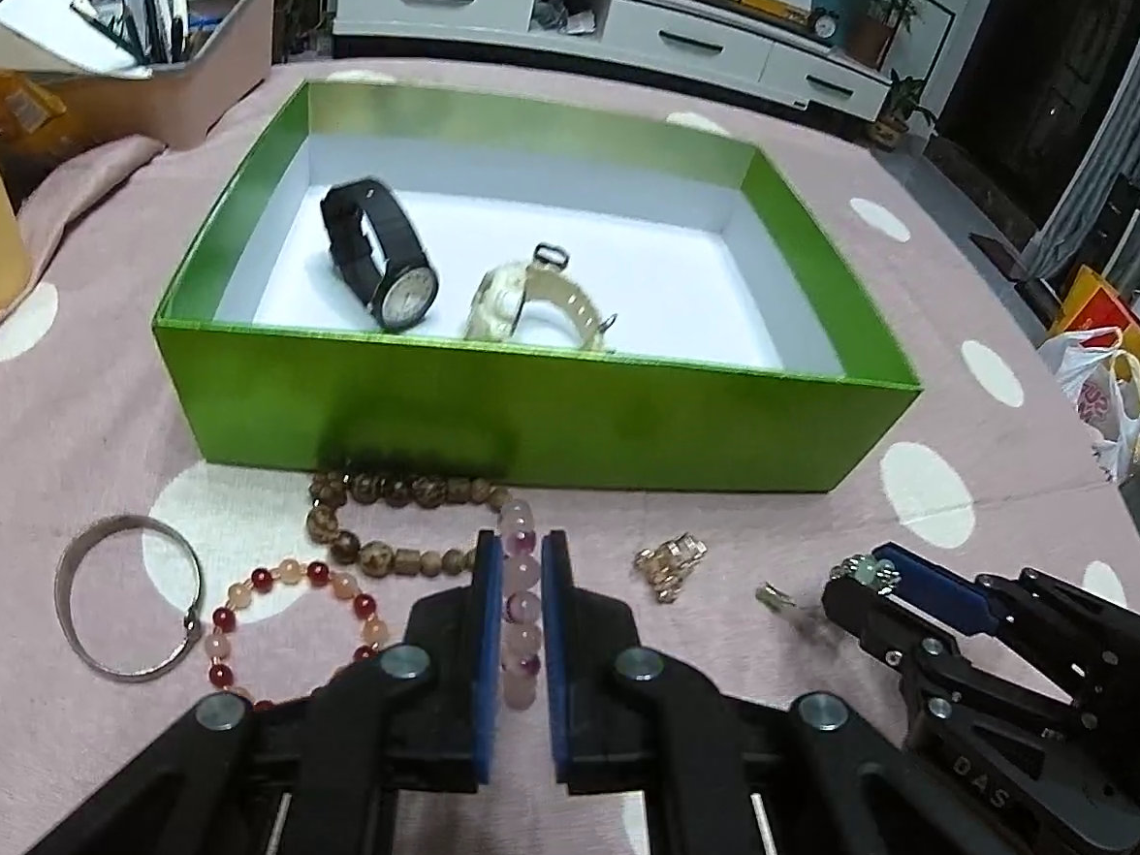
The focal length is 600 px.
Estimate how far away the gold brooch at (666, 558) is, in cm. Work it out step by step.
Actual size ≈ 2.3 cm
Opposite edges: (649, 586), (684, 533)
Size in the image = √((684 - 649)² + (586 - 533)²) = 64 px
Distance from the camera = focal length · actual size / size in the image = 600 · 2.3 / 64 = 21.6 cm
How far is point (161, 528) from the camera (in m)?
0.184
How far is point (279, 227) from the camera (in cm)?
28.3
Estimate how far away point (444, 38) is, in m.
1.598
